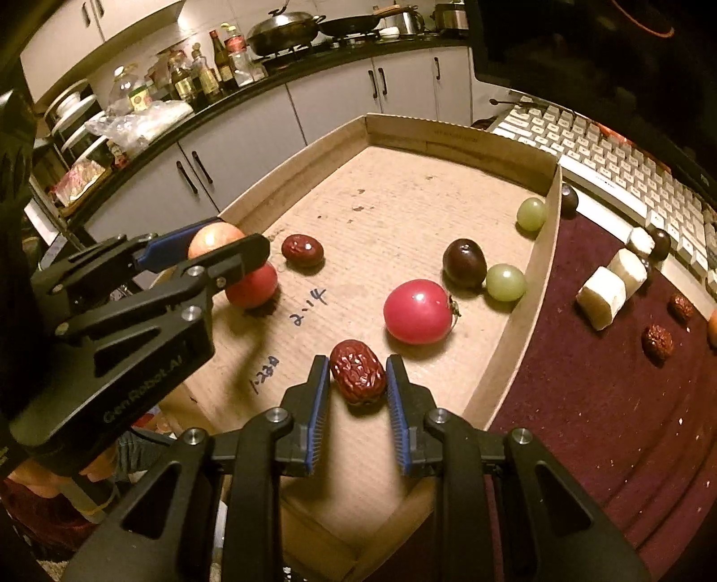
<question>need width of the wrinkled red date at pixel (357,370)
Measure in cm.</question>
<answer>2.1</answer>
